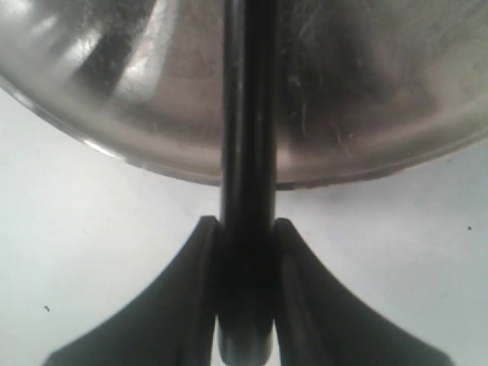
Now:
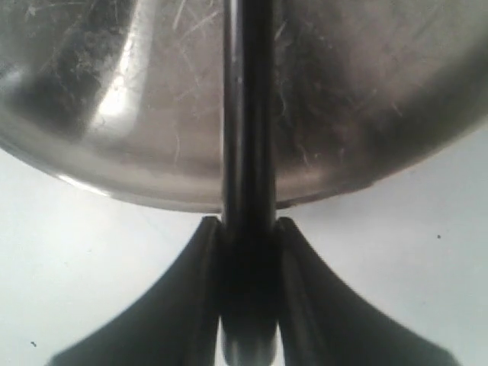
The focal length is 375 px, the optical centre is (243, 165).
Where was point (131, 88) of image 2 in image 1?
[161, 54]
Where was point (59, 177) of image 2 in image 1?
[84, 141]
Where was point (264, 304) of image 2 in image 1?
moved
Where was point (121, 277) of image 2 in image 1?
[138, 247]
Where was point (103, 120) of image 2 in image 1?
[131, 86]
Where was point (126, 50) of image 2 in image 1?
[159, 13]
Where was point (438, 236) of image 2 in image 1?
[469, 228]
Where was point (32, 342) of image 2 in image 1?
[45, 306]
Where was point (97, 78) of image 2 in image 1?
[128, 41]
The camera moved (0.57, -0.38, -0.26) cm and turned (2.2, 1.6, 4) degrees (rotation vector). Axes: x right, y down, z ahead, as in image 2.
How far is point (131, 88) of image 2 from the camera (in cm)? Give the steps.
In image 1: (161, 54)
Lens distortion: small
With the camera's turn undone = (161, 54) rotated by (-2.2, -1.6, -4) degrees = (144, 75)
Shift in x = 144 - 131 = 13 px
Pixels from centre = 144 - 243 = -99 px
Depth = (focal length · move right - pixels from centre · move ahead) / shift = (375 · 0.57 - (-99) · (-0.26)) / 13 = (213.75 - 25.74) / 13 = 188.01 / 13 = 14.5 cm
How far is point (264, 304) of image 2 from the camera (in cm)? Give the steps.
In image 1: it moved, so can't triangulate
Depth ≈ 10.8 cm
